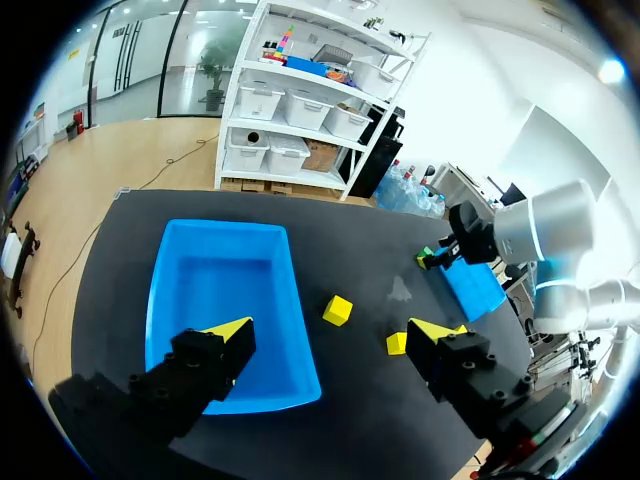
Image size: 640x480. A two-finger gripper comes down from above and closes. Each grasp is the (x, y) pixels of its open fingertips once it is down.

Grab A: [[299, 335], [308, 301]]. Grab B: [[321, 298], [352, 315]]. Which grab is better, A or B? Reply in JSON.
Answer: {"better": "B", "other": "misses"}

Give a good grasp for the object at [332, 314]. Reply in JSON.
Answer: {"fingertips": [[319, 305], [350, 320]]}

